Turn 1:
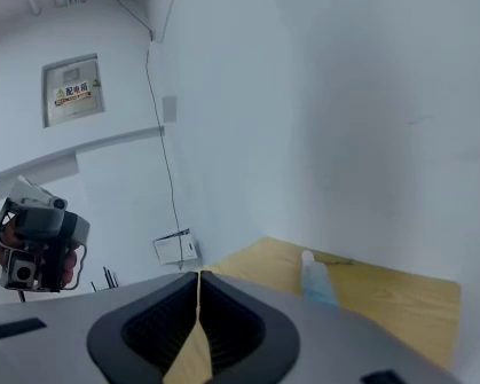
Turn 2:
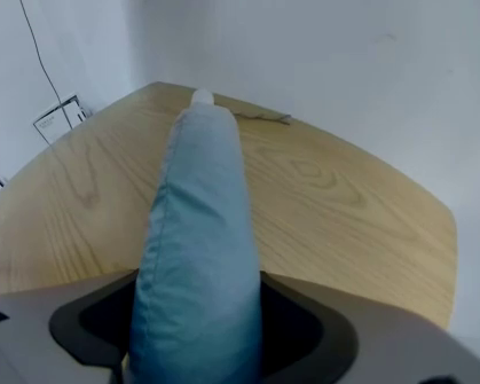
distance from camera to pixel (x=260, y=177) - 0.184 m
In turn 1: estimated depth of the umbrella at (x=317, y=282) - 0.309 m
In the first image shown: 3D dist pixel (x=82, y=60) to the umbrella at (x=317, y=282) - 1.865 m
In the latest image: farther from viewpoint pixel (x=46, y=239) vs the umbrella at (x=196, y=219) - pixel (x=46, y=239)
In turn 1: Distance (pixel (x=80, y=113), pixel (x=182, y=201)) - 1.015 m
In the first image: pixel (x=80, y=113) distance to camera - 0.826 m
